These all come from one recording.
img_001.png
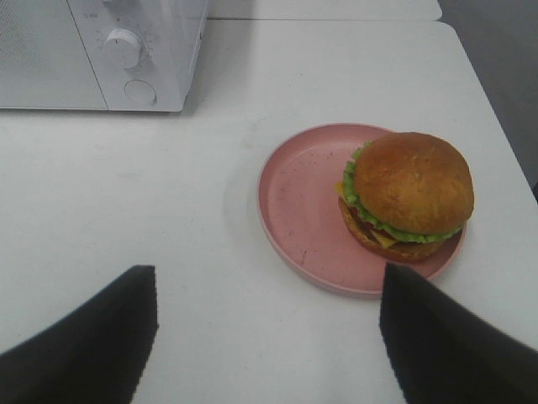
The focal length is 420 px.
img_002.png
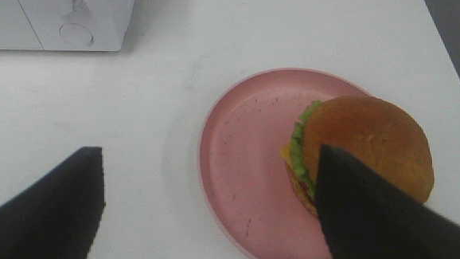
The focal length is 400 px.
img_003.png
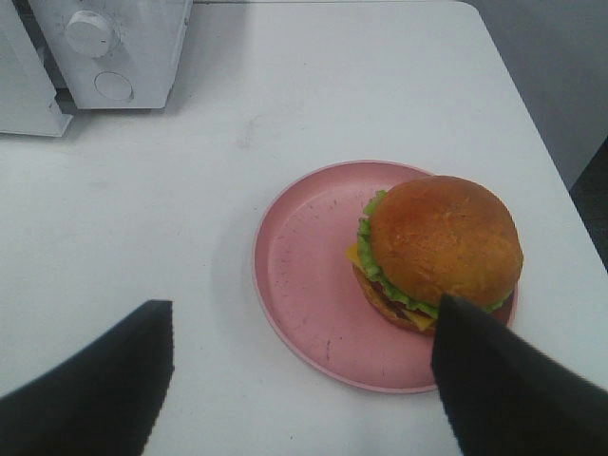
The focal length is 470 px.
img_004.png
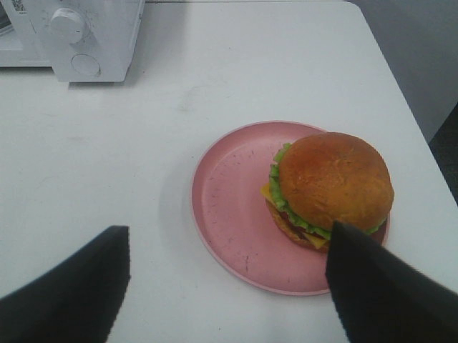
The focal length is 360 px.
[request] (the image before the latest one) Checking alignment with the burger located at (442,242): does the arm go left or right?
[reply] Right.
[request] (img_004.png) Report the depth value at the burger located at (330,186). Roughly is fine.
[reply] Approx. 31 cm.
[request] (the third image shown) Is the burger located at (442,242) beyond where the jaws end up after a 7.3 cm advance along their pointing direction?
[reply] Yes.
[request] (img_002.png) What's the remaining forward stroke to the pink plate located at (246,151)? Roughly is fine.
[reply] Approx. 25 cm.
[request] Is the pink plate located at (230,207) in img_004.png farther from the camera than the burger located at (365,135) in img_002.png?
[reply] Yes.
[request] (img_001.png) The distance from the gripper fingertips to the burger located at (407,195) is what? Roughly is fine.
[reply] Approx. 25 cm.
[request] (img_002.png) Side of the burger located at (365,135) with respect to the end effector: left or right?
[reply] Right.
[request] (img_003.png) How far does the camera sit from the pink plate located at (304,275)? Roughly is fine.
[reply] Approx. 40 cm.
